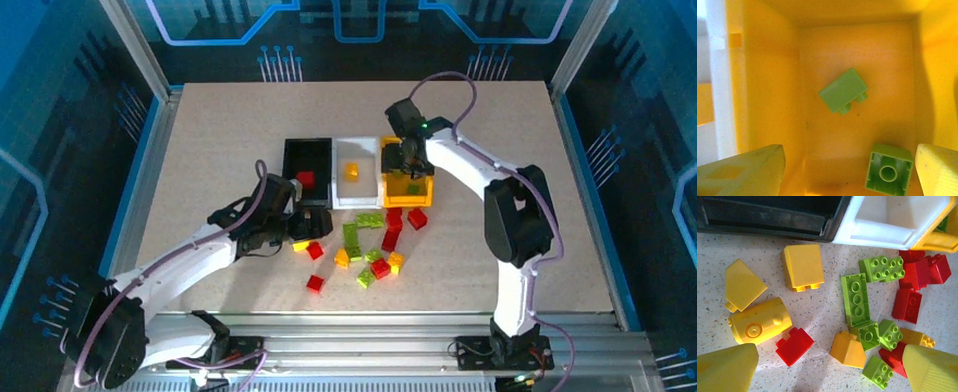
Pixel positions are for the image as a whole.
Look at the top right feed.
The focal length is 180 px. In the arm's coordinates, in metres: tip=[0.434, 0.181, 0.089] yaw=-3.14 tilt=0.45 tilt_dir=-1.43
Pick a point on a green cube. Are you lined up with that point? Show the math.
Green cube: pixel (888, 173)
Where the gripper would land: (854, 123)
Gap right in the image ≈ 0.028 m
Gap up in the image ≈ -0.036 m
Image right, in the arm's axes = (cos(yaw), sin(yaw)) = (cos(-3.14), sin(-3.14)) = (-1.000, -0.002)
Image up, in the arm's axes = (-sin(yaw), cos(yaw)) = (0.002, -1.000)
Move = gap right × image right + gap up × image up = 0.028 × (-1.000, -0.002) + (-0.036) × (0.002, -1.000) = (-0.028, 0.036) m
Target = tip + move = (0.434, 0.181) + (-0.028, 0.036) = (0.406, 0.217) m
Distance to move = √((-0.028)² + 0.036²) = 0.046 m
Lined up (within 0.02 m)? 0.046 ≥ 0.02, so no
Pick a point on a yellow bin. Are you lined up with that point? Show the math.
Yellow bin: pixel (762, 88)
Where the gripper would land: (854, 123)
Gap right in the image ≈ -0.050 m
Gap up in the image ≈ 0.033 m
Image right, in the arm's axes = (cos(yaw), sin(yaw)) = (cos(-3.14), sin(-3.14)) = (-1.000, -0.002)
Image up, in the arm's axes = (-sin(yaw), cos(yaw)) = (0.002, -1.000)
Move = gap right × image right + gap up × image up = -0.050 × (-1.000, -0.002) + 0.033 × (0.002, -1.000) = (0.050, -0.033) m
Target = tip + move = (0.434, 0.181) + (0.050, -0.033) = (0.484, 0.148) m
Distance to move = √(0.050² + (-0.033)²) = 0.060 m
Lined up (within 0.02 m)? 0.060 ≥ 0.02, so no
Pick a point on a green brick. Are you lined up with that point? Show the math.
Green brick: pixel (843, 90)
Where the gripper would land: (854, 123)
Gap right in the image ≈ -0.007 m
Gap up in the image ≈ 0.031 m
Image right, in the arm's axes = (cos(yaw), sin(yaw)) = (cos(-3.14), sin(-3.14)) = (-1.000, -0.002)
Image up, in the arm's axes = (-sin(yaw), cos(yaw)) = (0.002, -1.000)
Move = gap right × image right + gap up × image up = -0.007 × (-1.000, -0.002) + 0.031 × (0.002, -1.000) = (0.007, -0.031) m
Target = tip + move = (0.434, 0.181) + (0.007, -0.031) = (0.441, 0.150) m
Distance to move = √(0.007² + (-0.031)²) = 0.032 m
Lined up (within 0.02 m)? 0.032 ≥ 0.02, so no
